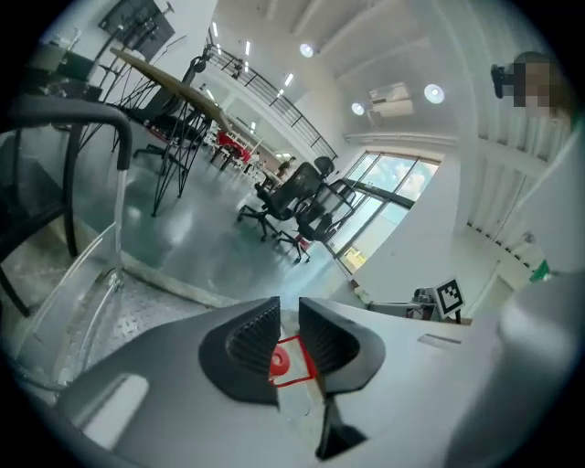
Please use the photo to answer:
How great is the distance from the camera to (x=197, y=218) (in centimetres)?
103.4

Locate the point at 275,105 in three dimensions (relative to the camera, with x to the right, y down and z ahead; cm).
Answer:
(-55.1, -468.0, 419.1)

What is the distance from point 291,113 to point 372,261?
586.0 centimetres

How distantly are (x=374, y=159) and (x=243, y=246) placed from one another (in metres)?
5.73

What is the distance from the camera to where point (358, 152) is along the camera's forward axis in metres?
5.03

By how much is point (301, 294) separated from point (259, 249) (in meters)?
0.63

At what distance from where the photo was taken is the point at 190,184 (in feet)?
4.45

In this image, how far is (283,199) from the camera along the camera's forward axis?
1.52 m

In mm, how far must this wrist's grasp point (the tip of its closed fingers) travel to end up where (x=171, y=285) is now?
749

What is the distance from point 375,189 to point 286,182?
380.9 cm

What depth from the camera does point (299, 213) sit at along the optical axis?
1865 mm

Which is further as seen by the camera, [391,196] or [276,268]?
[391,196]

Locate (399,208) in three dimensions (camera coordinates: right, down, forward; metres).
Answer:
(2.987, -0.546, 3.168)

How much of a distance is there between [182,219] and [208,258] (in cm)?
37.2

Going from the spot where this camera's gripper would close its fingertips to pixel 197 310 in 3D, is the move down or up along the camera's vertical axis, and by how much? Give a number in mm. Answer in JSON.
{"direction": "down", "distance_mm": 372}

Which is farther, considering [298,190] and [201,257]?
[298,190]

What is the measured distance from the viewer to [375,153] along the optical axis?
4.62m

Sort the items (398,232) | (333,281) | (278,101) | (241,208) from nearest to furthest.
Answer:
(241,208) → (333,281) → (398,232) → (278,101)

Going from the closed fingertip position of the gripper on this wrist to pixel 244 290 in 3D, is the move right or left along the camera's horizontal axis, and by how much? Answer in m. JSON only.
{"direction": "left", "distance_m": 0.305}

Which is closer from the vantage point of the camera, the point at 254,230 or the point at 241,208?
the point at 254,230

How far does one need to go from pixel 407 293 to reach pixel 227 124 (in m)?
3.58

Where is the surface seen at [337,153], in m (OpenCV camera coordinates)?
(2.262, -3.612, 5.908)

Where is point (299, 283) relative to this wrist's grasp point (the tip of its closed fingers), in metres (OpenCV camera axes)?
(0.091, 0.545, 1.328)

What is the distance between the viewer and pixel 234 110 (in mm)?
4194

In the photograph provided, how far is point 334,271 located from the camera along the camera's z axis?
288.7cm

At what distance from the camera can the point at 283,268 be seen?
147.2 cm

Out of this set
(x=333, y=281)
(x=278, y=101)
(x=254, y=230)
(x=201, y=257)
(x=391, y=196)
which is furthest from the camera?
(x=278, y=101)
